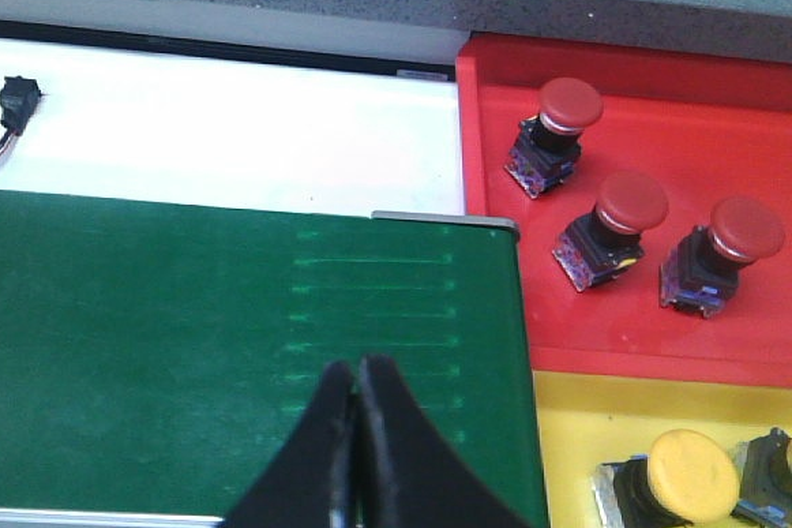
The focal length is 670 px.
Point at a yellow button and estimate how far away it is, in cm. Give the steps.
Location: (693, 482)
Edges: (673, 512), (712, 440)
Size in the image = √((712 - 673)² + (512 - 440)²) = 82 px
Real size ≈ 3.6 cm
Distance from the camera = focal length · real size / size in the image = 670 · 3.6 / 82 = 29.4 cm
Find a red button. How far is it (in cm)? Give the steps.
Location: (571, 104)
Edges: (540, 103), (601, 103)
Size in the image = 601 - 540 = 61 px
Real size ≈ 3.5 cm
Distance from the camera = focal length · real size / size in the image = 670 · 3.5 / 61 = 38.4 cm
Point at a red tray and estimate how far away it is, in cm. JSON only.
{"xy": [702, 122], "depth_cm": 50.1}
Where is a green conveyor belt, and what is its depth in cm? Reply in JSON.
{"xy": [124, 354], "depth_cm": 29.9}
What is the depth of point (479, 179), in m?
0.42
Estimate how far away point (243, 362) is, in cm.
30.2
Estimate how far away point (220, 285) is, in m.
0.32
